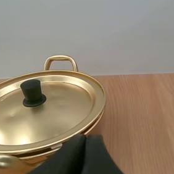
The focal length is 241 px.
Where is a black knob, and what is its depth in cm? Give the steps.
Location: (33, 94)
Edges: (31, 79), (35, 106)
Size in the image = √((35 - 31)² + (106 - 79)²) = 27 px
True size ≈ 3.2 cm
Distance from the camera = focal length · true size / size in the image = 241 · 3.2 / 27 = 28.6 cm
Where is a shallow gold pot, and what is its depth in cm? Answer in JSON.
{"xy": [33, 116], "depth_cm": 26.0}
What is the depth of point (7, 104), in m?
0.289
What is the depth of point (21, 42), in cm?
47.3
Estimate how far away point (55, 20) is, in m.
0.448
